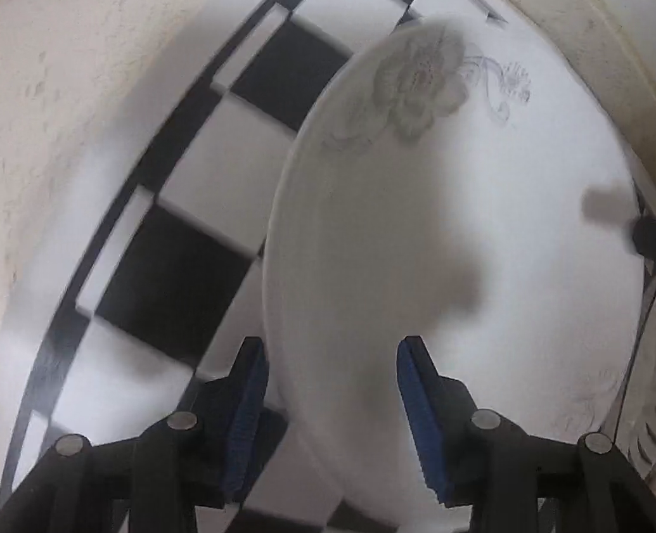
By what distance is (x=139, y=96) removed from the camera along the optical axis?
0.11 meters

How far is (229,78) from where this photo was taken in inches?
4.86

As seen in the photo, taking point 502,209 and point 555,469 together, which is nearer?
point 555,469

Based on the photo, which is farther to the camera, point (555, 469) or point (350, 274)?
point (350, 274)

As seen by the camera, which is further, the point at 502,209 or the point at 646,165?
the point at 646,165

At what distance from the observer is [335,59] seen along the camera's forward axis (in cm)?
13.7

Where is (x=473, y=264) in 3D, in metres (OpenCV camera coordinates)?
(0.063, 0.000, 0.162)

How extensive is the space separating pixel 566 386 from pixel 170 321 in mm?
177

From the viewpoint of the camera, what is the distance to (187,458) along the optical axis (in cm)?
7.0

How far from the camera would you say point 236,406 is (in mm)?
87

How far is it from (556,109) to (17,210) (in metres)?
0.24

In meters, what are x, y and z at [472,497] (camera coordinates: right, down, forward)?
(0.030, 0.049, 0.067)

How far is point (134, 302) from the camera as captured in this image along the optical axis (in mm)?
114

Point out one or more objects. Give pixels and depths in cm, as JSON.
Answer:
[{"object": "flowered plate", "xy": [454, 225], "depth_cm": 15.8}]

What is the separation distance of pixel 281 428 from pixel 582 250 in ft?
0.58

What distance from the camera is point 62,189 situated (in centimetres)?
10.5

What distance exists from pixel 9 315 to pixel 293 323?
0.323ft

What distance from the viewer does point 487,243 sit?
0.539ft
